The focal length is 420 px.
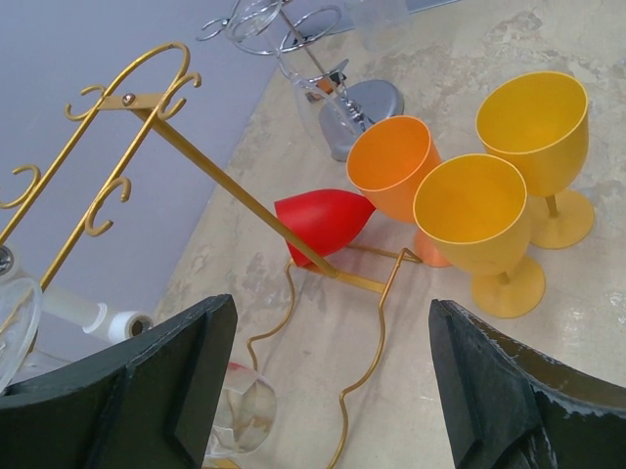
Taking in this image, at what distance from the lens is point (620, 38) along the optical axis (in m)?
0.487

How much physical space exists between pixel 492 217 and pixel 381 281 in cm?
18.3

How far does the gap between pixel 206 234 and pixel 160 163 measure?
13.9cm

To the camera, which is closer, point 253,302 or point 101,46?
point 253,302

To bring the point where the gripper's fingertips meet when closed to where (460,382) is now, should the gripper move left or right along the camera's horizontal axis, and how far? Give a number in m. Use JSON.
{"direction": "right", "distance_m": 0.032}

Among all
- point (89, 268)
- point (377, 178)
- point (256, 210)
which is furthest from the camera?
point (89, 268)

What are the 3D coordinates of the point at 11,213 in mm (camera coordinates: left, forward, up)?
(386, 575, 27)

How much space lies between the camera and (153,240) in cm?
72.2

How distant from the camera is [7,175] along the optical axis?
1.875 feet

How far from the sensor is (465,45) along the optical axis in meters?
0.634

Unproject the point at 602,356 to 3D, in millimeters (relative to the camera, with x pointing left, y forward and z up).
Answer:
(-254, 343, -107)

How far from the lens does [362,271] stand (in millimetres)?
528

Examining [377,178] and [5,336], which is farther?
[377,178]

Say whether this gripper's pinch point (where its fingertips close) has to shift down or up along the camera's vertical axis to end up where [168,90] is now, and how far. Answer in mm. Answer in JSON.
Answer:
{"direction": "up", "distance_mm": 113}

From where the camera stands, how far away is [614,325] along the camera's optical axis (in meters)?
0.348

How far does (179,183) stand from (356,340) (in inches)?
17.53

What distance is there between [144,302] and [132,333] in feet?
0.900

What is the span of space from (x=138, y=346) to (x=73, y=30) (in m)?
0.679

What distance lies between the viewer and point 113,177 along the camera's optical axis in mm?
247

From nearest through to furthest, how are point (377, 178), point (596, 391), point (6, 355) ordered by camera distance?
point (596, 391) < point (6, 355) < point (377, 178)

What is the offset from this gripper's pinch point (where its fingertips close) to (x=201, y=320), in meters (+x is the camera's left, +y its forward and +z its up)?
(0.037, -0.028, 0.001)

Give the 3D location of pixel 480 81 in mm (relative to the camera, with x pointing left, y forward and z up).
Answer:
(-240, 579, 219)

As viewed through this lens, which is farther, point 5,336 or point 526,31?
point 526,31

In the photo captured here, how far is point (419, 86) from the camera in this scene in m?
0.645

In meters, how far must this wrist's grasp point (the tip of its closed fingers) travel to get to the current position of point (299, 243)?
0.286

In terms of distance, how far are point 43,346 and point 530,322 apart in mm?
622

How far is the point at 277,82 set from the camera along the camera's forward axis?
88.2cm
